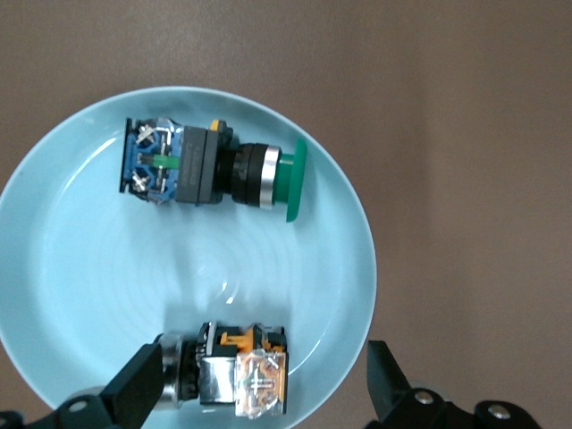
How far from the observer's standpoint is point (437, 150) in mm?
180

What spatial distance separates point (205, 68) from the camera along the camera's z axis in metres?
0.171

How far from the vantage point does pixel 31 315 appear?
17.6cm

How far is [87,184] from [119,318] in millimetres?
73

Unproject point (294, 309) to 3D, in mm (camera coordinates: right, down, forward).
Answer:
(3, 50, 188)

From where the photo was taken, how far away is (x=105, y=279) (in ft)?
0.596

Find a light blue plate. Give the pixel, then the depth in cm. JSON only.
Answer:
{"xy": [81, 296], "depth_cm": 18.2}

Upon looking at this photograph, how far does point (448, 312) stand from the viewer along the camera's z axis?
193 millimetres

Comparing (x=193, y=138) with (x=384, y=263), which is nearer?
(x=193, y=138)

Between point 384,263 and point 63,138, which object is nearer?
point 63,138

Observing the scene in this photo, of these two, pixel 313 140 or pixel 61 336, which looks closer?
pixel 313 140

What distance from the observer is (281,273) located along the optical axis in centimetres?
18.5

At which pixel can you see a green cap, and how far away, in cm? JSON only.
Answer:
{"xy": [297, 180], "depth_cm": 15.0}

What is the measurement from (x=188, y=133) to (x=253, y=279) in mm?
83

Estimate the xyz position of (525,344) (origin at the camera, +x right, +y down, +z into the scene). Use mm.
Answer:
(136, 73, 197)

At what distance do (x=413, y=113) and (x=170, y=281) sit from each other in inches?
6.08

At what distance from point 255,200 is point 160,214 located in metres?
0.058

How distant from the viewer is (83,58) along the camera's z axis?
168mm

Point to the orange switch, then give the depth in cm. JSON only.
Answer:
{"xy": [243, 370], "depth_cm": 16.4}

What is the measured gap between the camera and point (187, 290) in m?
0.185
